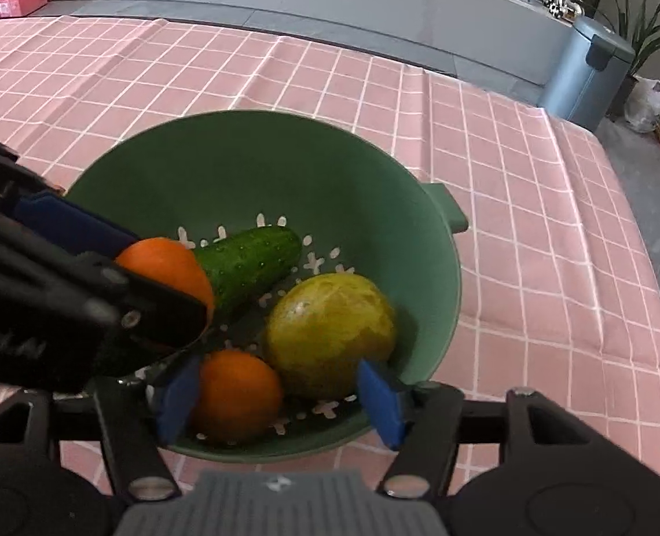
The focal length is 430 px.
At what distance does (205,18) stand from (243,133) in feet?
4.832

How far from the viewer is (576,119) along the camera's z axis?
1.246m

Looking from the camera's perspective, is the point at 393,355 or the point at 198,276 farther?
the point at 393,355

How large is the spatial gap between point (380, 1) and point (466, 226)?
1.508m

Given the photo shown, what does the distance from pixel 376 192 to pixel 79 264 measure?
0.186 m

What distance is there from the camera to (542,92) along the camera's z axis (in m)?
1.472

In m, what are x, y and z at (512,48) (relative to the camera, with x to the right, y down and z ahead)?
(0.719, -0.825, 1.408)

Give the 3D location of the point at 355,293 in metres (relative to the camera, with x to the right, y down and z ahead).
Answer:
(0.012, 0.012, 0.201)

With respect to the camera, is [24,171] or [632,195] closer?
[24,171]

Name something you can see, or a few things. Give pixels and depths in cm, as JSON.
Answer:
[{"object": "yellow-green fruit", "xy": [330, 327], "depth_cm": 18.9}, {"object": "cucumber", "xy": [253, 260], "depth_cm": 22.7}, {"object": "bowl", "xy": [432, 239], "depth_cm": 21.5}]

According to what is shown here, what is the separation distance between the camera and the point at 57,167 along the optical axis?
11.54 inches

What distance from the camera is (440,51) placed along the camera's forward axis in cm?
148.5

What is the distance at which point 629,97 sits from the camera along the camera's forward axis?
4.721ft

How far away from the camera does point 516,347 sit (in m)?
0.271

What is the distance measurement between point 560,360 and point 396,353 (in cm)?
14.6

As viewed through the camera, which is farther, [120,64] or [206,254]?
[120,64]

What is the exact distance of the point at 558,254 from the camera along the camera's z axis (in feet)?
1.092

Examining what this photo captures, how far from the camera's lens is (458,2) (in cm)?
131.7
